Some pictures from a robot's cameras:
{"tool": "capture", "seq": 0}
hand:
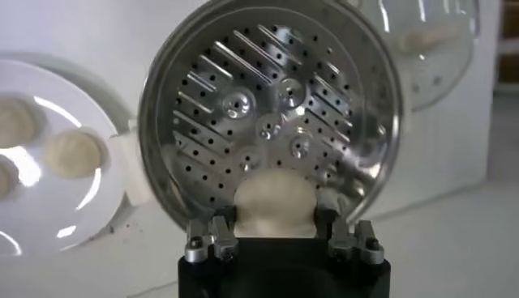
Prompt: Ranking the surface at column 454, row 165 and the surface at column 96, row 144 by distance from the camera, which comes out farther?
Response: My answer is the surface at column 454, row 165.

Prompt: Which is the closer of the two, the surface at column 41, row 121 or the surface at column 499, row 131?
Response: the surface at column 41, row 121

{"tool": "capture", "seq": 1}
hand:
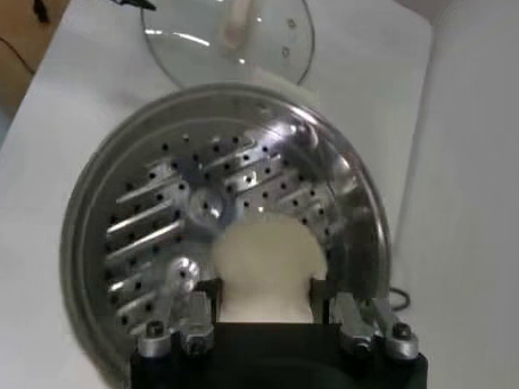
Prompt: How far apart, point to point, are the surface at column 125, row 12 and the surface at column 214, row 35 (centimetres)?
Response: 13.1 centimetres or so.

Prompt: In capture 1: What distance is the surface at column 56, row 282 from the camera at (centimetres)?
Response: The depth is 44.9 centimetres.

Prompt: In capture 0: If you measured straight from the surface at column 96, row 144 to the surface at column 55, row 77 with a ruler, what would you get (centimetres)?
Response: Around 11.3 centimetres, point to point.

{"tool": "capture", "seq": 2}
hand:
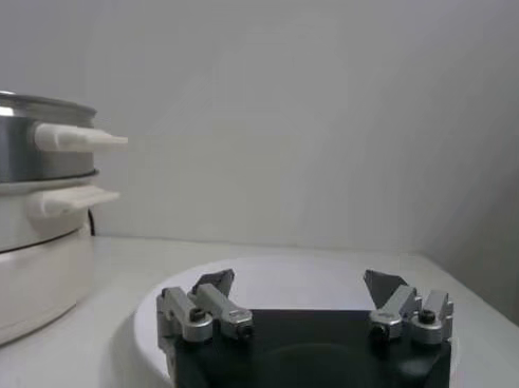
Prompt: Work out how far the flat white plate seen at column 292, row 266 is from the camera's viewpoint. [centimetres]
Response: Around 51.5 centimetres.

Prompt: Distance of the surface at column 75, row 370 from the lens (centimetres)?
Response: About 29.3 centimetres from the camera.

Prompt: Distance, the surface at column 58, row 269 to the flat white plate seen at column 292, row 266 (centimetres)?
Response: 29.7 centimetres or so.

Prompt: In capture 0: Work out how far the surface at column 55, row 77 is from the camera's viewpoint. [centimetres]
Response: I'd estimate 38.6 centimetres.

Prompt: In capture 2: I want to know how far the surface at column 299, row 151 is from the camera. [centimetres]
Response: Close to 65.3 centimetres.

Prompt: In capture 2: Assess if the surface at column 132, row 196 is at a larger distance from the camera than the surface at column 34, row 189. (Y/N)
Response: Y

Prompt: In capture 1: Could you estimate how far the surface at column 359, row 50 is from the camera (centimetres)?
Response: About 65.0 centimetres from the camera.

